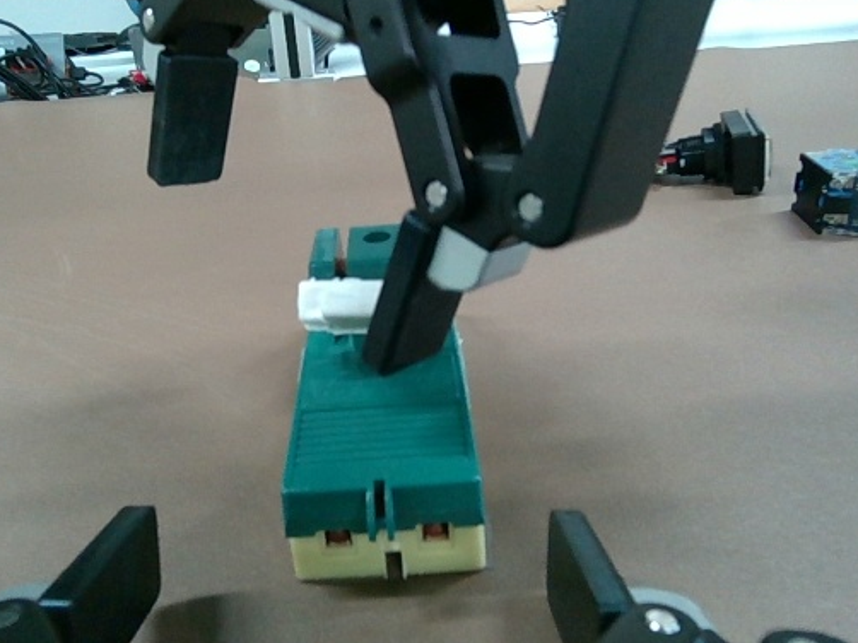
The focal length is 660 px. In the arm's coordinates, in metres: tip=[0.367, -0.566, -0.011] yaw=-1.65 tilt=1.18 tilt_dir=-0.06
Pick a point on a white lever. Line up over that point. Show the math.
White lever: pixel (344, 303)
Where the gripper would land: (353, 546)
Offset right in the picture ≈ 0.002 m
Offset up in the picture ≈ 0.029 m
Picture right, in the arm's axes = (cos(yaw), sin(yaw)) = (cos(-1.65), sin(-1.65)) = (-0.079, -0.997)
Picture up, in the arm's axes = (-sin(yaw), cos(yaw)) = (0.997, -0.079)
Move = offset right × picture right + offset up × picture up = 0.002 × (-0.079, -0.997) + 0.029 × (0.997, -0.079) = (0.029, -0.004) m
New position = tip + move = (0.367, -0.566) + (0.029, -0.004) = (0.396, -0.570) m
Distance to move = √(0.029² + (-0.004)²) = 0.029 m
Lined up before moving (within 0.02 m)? 0.029 ≥ 0.02, so no
